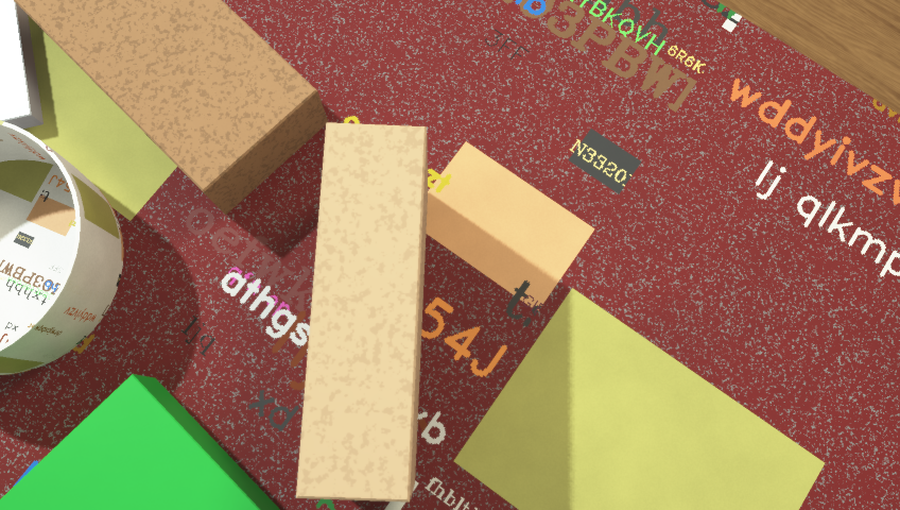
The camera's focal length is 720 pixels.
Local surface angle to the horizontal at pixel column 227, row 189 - 90°
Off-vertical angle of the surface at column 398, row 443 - 90°
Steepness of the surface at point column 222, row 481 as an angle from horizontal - 1°
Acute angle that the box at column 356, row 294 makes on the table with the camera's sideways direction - 88°
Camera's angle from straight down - 13°
